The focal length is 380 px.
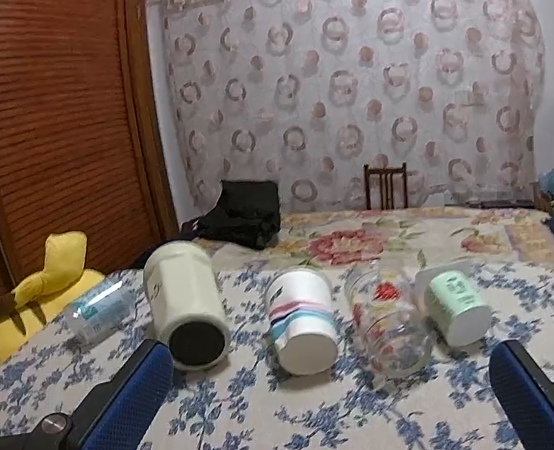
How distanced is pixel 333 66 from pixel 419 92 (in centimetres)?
50.8

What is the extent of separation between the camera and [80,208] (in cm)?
112.2

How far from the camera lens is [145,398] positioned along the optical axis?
0.09 metres

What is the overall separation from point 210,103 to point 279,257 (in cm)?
143.7

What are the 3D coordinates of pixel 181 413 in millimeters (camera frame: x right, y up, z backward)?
(-86, -158, -287)

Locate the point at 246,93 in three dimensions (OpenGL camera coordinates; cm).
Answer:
(-19.9, 80.0, -220.3)

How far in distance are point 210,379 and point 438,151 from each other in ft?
6.54

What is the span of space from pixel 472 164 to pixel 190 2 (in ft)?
6.62

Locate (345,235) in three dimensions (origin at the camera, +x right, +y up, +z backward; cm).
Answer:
(24.2, -3.6, -133.1)

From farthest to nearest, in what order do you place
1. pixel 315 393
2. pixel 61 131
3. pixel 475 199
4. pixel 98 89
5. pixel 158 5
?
pixel 158 5
pixel 475 199
pixel 98 89
pixel 61 131
pixel 315 393

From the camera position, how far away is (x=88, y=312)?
397 millimetres

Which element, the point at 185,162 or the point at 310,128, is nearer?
the point at 310,128

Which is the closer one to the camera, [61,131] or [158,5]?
[61,131]

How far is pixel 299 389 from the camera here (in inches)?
11.67

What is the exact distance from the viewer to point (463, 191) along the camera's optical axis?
198.7cm

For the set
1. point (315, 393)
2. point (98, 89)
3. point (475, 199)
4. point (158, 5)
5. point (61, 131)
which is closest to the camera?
point (315, 393)

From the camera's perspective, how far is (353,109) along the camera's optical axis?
2.06 m

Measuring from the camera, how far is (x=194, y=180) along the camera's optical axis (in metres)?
2.51

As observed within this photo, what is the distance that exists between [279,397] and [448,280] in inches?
7.22

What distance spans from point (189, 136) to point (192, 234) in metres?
1.15

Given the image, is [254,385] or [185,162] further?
[185,162]

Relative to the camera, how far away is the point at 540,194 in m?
1.55

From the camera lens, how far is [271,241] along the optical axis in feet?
4.56
